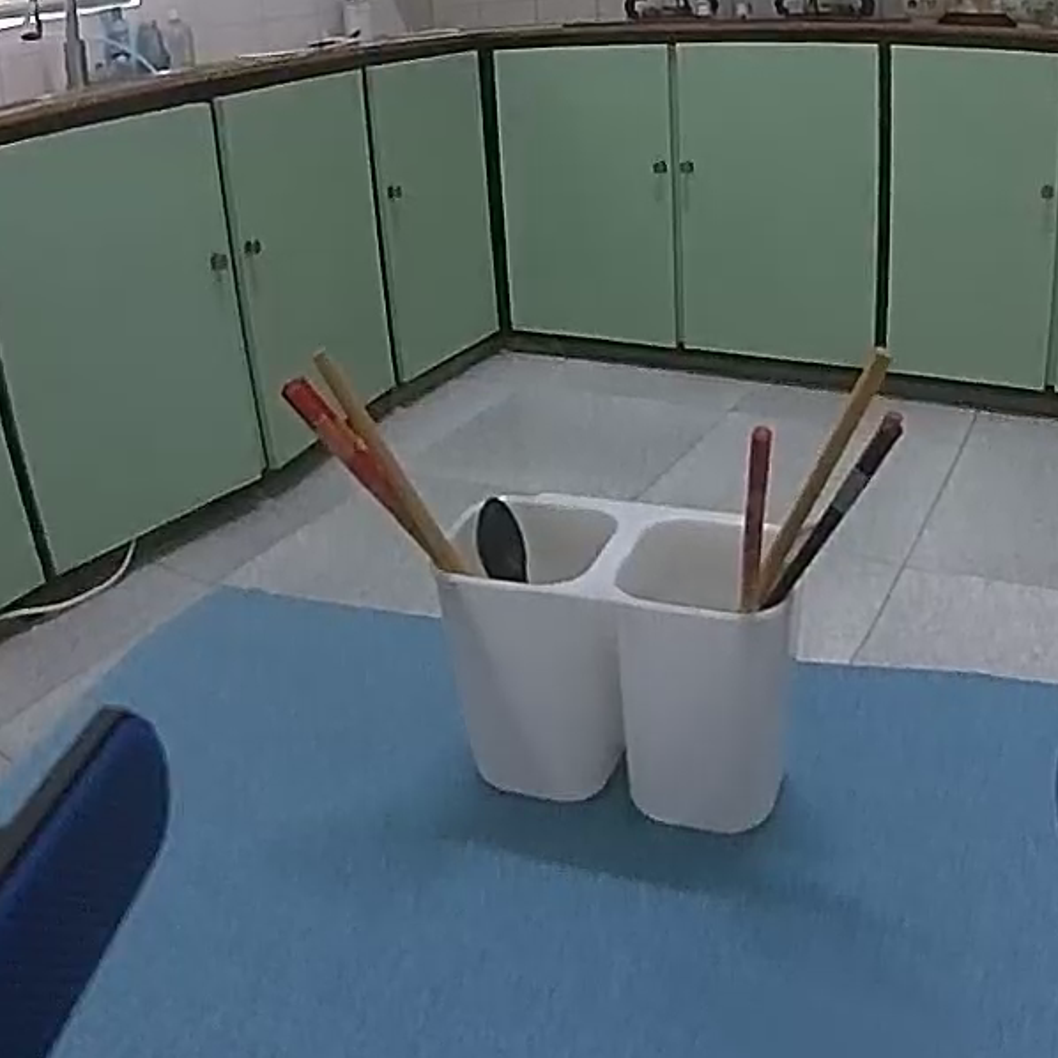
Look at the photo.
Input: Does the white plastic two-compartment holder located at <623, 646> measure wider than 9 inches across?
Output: no
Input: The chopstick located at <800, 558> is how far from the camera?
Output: 15.3 inches
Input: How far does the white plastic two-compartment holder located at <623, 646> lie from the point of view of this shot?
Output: 16.8 inches
